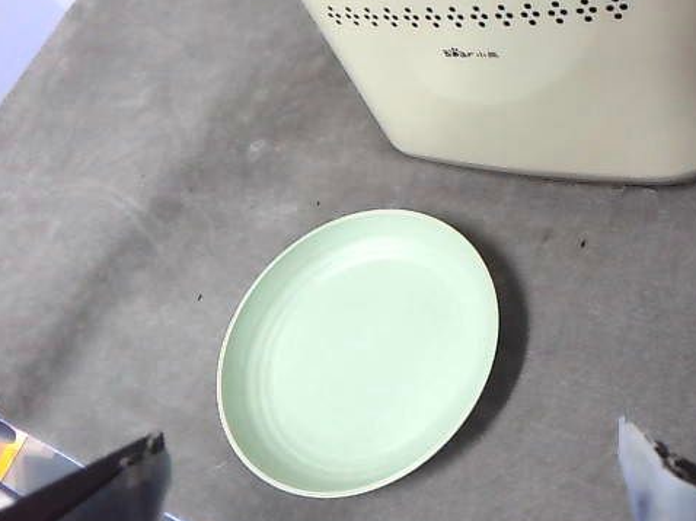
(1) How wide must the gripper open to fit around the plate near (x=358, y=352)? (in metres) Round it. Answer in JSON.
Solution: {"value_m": 0.20}
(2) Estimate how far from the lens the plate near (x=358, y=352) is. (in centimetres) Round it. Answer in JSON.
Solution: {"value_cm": 43}
